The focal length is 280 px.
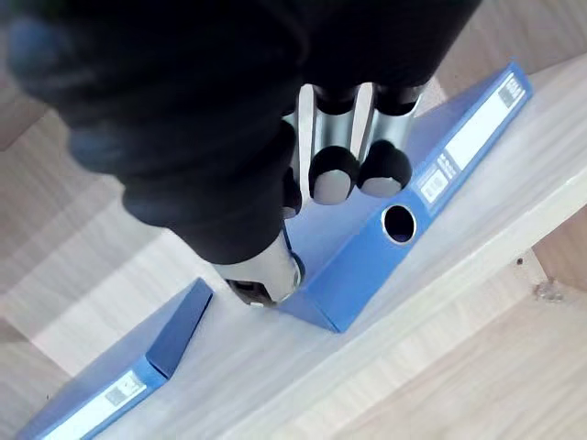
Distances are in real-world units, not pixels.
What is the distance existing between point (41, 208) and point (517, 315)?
789 millimetres

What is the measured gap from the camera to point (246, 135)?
0.187 ft

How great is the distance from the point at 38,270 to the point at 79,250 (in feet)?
0.249

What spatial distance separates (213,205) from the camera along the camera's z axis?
6.3 centimetres

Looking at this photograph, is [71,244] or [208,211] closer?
[208,211]

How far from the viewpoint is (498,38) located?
0.294 m

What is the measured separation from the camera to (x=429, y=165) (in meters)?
0.182

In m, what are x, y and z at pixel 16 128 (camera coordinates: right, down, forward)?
(-0.351, -0.134, 0.351)

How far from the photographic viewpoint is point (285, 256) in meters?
0.096

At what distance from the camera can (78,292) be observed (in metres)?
0.457

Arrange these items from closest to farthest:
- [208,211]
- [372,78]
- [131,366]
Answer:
[208,211], [372,78], [131,366]

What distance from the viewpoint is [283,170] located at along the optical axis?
0.075 metres

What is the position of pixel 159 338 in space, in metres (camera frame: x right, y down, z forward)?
(-0.131, 0.111, 0.285)

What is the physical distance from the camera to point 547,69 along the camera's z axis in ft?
0.875

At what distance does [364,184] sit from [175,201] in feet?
0.271

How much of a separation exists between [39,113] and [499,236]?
0.522 metres

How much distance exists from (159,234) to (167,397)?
0.272m

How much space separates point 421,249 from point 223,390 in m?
0.163

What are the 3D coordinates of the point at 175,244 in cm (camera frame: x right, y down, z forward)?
(-18.1, 2.2, 45.4)

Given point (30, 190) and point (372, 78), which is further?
point (30, 190)

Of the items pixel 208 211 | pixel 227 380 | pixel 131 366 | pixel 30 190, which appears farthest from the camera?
pixel 30 190

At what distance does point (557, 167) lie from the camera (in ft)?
0.478

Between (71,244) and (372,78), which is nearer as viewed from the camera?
(372,78)
